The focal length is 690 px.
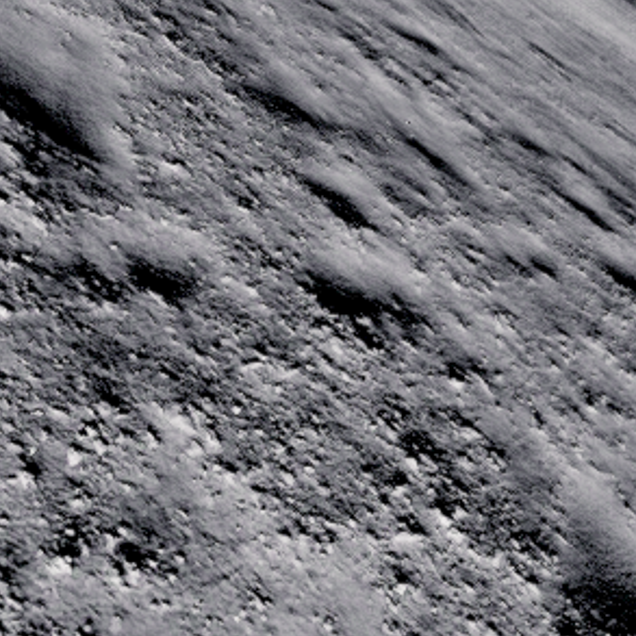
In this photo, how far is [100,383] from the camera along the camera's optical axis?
322 centimetres

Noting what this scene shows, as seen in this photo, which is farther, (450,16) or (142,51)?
(450,16)

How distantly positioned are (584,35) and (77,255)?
15794 mm

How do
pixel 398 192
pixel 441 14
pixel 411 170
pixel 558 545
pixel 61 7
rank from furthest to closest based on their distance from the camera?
pixel 441 14
pixel 411 170
pixel 398 192
pixel 61 7
pixel 558 545

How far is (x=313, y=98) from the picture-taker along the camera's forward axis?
250 inches

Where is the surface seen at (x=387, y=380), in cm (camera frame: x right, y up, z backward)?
(38, -33, -446)

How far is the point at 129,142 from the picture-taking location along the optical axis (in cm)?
438

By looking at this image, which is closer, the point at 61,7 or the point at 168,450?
the point at 168,450

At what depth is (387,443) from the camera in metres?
4.14

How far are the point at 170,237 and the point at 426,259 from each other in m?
2.32

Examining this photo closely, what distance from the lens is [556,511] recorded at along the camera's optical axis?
15.3 feet

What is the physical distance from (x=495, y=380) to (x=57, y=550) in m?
3.28

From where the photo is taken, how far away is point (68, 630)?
2.59 metres

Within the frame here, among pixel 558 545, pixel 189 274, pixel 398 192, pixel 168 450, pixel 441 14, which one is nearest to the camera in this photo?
pixel 168 450

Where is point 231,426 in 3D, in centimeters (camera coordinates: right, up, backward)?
(-44, -50, -354)

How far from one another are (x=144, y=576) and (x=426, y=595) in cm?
143

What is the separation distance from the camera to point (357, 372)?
4345 millimetres

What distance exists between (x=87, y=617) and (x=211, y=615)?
20.0 inches

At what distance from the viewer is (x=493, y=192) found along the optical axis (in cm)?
726

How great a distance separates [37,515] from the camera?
107 inches

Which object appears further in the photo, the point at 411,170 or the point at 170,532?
the point at 411,170

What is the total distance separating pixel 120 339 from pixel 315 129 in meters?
3.26

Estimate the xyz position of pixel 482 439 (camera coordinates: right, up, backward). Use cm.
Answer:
(95, -67, -466)
